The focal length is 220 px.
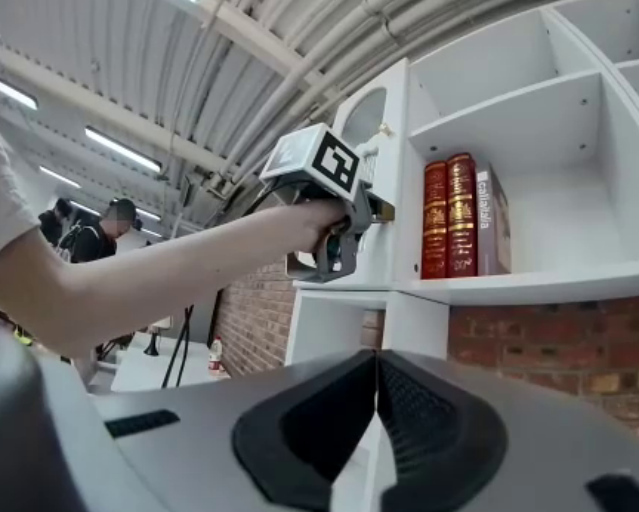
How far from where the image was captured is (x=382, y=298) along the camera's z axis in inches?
13.77

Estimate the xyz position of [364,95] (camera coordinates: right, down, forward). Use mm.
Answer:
(119, -500, 592)

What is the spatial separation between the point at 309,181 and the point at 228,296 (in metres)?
2.250

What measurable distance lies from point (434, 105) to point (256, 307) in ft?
5.030

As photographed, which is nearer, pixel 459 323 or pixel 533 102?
pixel 533 102

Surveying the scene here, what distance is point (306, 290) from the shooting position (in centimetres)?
53.8

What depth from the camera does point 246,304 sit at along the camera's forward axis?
69.02 inches

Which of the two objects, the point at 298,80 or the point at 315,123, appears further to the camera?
the point at 315,123

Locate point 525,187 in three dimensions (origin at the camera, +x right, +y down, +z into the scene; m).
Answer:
(0.471, -0.160, 0.365)

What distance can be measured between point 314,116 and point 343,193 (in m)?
1.603

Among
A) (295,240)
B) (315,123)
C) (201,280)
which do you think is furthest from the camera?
(315,123)

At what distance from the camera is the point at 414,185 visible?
0.402 metres

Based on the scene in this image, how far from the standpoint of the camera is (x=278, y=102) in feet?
4.779

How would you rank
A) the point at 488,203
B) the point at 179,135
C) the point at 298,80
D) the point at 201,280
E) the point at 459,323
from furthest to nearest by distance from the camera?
the point at 179,135, the point at 298,80, the point at 459,323, the point at 488,203, the point at 201,280

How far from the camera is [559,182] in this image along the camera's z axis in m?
0.299

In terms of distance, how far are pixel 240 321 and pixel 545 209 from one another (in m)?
1.926

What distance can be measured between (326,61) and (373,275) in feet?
5.988

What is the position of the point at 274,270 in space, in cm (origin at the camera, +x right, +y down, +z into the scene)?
(-29.6, 9.2, 149.7)

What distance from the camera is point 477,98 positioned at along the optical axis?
48.3cm

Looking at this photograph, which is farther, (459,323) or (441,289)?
(459,323)

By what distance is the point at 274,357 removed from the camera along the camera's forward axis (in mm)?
1207

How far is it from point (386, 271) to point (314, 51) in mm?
1387

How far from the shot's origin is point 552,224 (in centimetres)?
30.7
